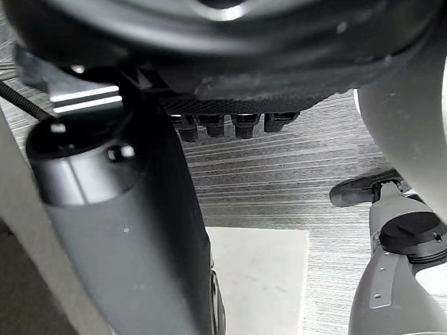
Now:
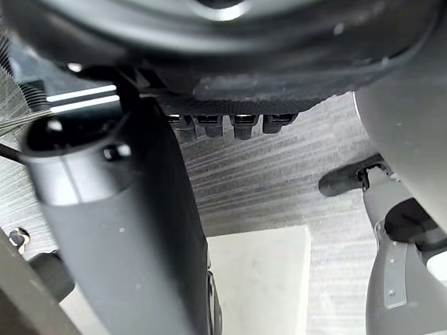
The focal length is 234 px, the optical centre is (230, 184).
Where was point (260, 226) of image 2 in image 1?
[260, 223]
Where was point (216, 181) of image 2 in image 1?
[225, 171]
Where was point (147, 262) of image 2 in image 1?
moved
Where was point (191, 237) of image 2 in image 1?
on the gripper
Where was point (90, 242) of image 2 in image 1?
moved
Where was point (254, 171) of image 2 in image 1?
[267, 168]
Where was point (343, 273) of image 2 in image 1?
[332, 282]
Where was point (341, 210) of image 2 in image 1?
[346, 221]
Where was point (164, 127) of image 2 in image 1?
on the gripper
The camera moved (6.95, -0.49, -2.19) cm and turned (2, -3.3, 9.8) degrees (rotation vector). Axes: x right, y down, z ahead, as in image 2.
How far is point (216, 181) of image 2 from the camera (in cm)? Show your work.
Match in image 1: (225, 171)
Lens distortion: small
With the camera's turn undone = (225, 171) rotated by (-2, 3.3, -9.8) degrees = (237, 179)
Disparity in x = 237 - 216 = 21 px
Pixels from centre = 237 - 230 = 7 px
Depth = (focal length × move right - pixels from centre × move ahead) / disparity = (234 × 6.95 - 7 × (-2.19)) / 21 = (1626.3 - (-15.33)) / 21 = 1641.63 / 21 = 78.2 cm
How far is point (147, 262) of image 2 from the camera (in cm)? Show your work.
Match in image 1: it moved, so can't triangulate
Estimated depth ≈ 5.2 cm
